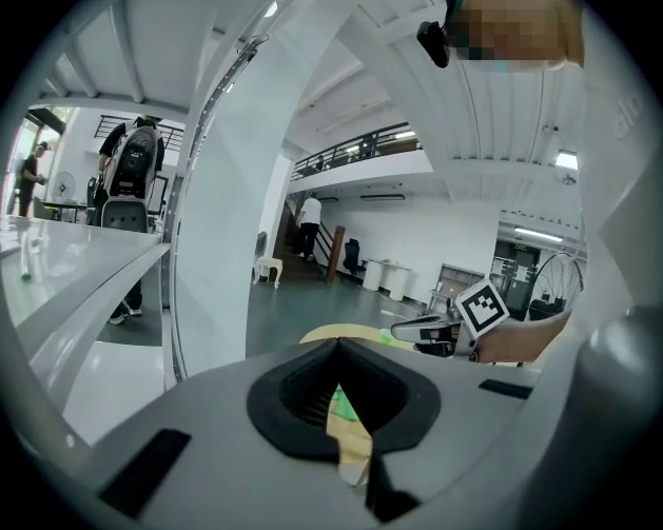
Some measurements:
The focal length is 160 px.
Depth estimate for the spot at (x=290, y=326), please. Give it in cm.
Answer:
154.3 cm.
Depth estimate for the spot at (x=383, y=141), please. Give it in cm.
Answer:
280.6 cm.
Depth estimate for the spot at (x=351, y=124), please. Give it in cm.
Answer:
482.2 cm.
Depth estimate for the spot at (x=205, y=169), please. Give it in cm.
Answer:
30.7 cm.
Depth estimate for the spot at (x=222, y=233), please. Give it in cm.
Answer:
38.4 cm.
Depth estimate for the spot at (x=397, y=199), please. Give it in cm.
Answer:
332.2 cm.
